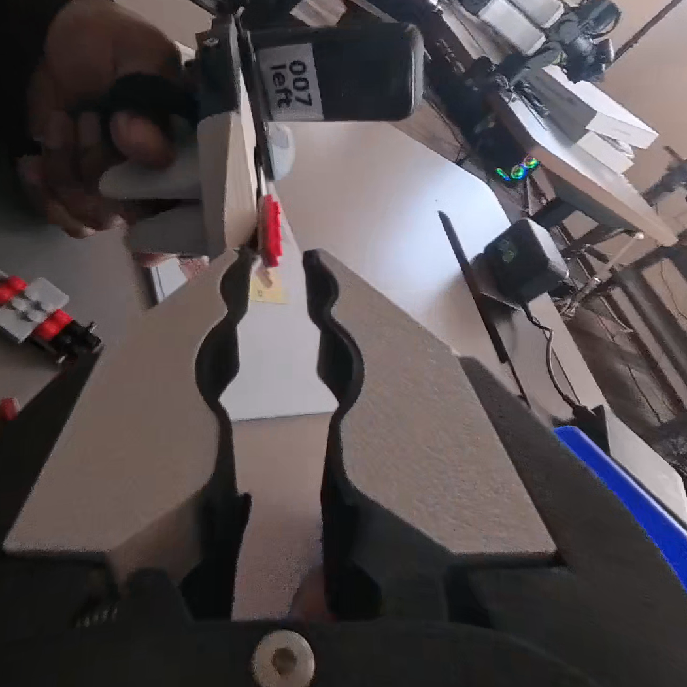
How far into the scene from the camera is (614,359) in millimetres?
3439

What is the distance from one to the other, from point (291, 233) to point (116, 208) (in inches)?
7.07

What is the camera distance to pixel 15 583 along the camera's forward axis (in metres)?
0.059

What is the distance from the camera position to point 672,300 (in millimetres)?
3557

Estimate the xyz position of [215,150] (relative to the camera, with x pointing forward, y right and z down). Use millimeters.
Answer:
(171, -45, -67)

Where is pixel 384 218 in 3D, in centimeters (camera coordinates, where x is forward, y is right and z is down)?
(50.5, 3.6, -12.4)

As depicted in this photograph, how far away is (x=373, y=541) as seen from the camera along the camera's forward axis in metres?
0.074

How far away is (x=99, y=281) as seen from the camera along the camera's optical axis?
0.837ft

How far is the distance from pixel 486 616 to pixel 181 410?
0.162ft

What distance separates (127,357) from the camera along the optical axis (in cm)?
9.0

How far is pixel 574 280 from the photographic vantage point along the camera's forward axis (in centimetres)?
391.0

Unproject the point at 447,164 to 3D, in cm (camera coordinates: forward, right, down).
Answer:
(72.1, 13.6, -24.9)

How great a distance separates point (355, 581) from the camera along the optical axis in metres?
0.256

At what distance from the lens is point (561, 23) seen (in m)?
1.188
